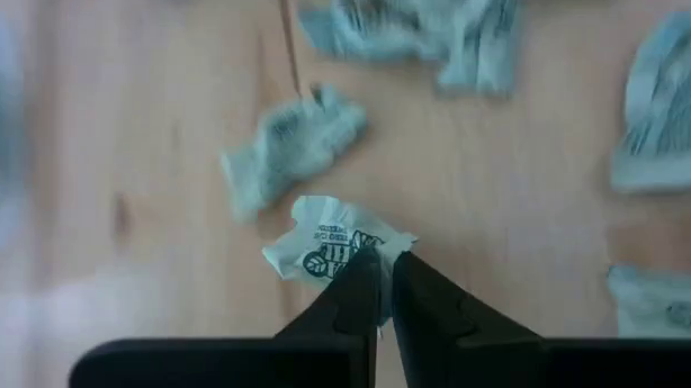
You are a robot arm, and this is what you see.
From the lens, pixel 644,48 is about 11 centimetres away.
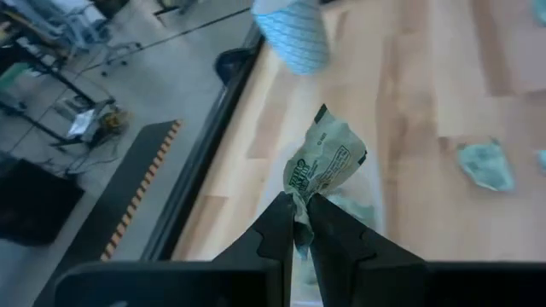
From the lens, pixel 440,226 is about 21 centimetres away.
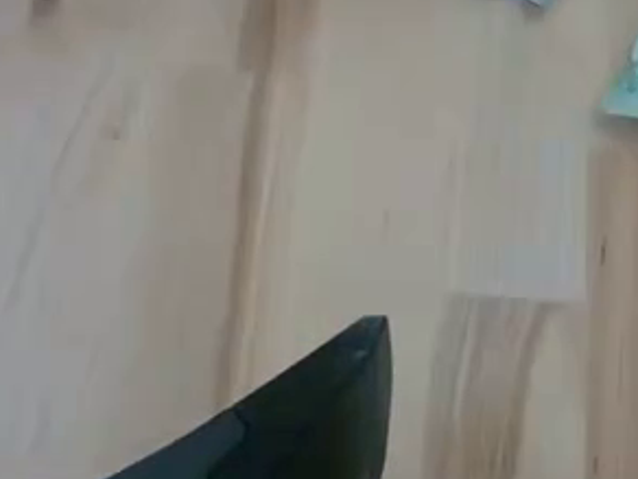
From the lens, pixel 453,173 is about 21 centimetres away.
